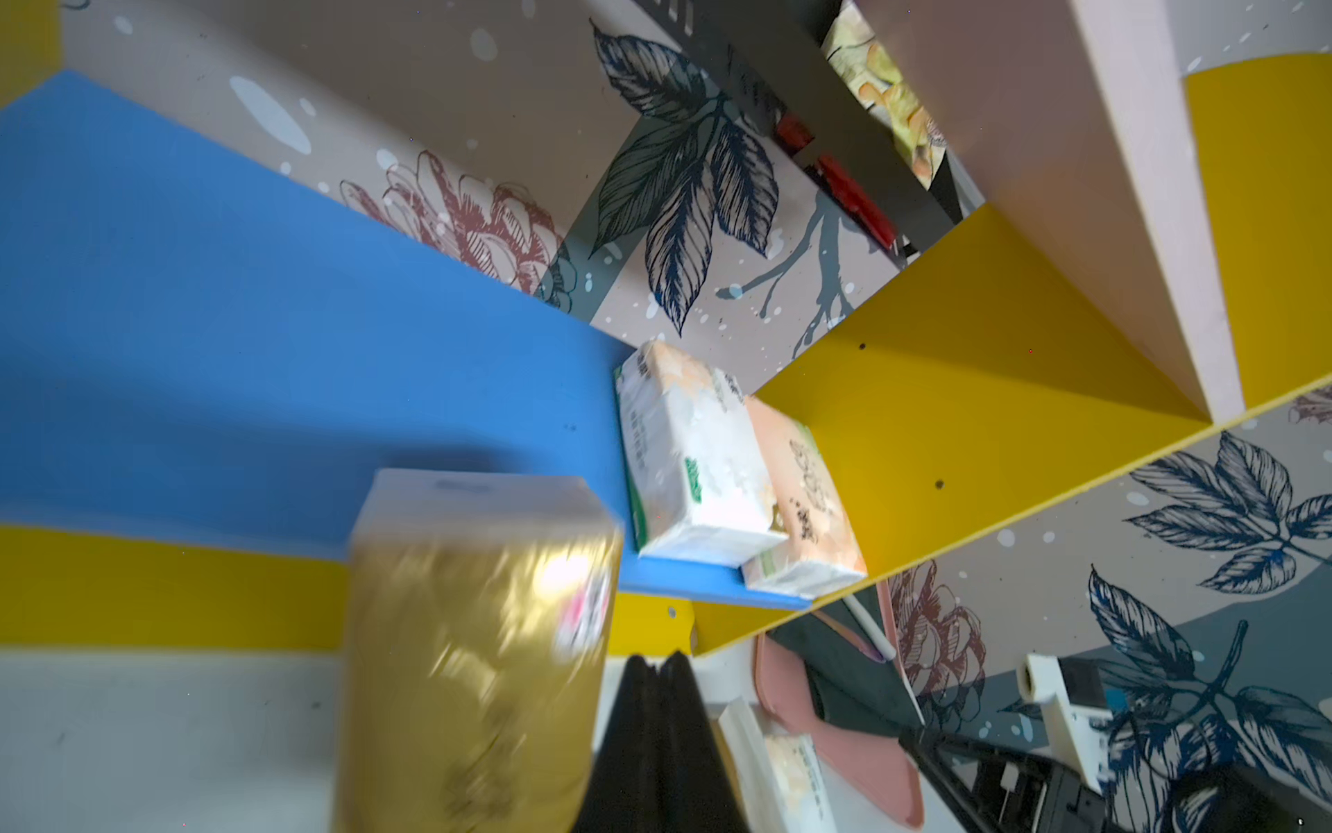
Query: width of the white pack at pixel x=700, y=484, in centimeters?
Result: It measures about 9.2 centimeters.
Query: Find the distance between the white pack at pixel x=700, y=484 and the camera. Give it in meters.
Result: The depth is 0.273 meters.
